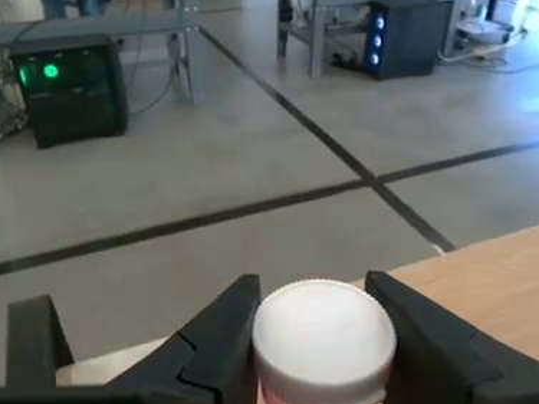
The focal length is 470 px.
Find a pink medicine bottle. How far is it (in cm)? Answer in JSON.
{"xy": [322, 381], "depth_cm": 7.8}
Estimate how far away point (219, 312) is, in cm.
8.3
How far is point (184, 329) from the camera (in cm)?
7.6
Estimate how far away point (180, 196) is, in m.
2.007
